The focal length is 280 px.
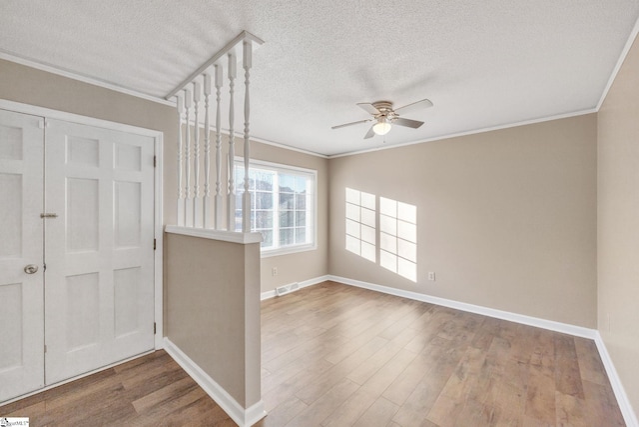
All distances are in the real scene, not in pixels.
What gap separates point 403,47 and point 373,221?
124 inches

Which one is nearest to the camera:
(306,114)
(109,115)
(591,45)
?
(591,45)

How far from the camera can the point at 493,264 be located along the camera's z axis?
3.58 meters

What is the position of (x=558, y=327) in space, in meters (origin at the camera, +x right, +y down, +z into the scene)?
(2.72, 1.29, 3.13)

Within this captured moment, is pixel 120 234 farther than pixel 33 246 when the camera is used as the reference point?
Yes

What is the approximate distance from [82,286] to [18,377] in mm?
686

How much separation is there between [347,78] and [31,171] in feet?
8.35

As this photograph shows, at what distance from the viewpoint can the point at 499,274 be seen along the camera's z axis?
3533 mm

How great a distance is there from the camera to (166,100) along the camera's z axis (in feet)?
9.08

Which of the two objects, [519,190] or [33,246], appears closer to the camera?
[33,246]

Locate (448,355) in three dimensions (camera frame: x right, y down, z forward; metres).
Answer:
(1.22, 1.34, 2.61)

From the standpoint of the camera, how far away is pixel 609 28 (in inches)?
66.1

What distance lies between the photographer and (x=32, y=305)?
2070mm

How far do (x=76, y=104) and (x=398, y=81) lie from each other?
270 cm

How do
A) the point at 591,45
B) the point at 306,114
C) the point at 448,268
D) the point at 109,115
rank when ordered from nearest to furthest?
the point at 591,45 < the point at 109,115 < the point at 306,114 < the point at 448,268

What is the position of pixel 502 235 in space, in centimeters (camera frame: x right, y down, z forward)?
(233, 28, 351)

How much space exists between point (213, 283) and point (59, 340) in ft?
4.46

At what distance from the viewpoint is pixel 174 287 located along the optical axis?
2.59 meters

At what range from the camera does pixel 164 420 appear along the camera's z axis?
179 cm

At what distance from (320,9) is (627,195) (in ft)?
7.77

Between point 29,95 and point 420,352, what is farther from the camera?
point 420,352

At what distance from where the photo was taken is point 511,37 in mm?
1779

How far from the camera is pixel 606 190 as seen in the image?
2512 millimetres
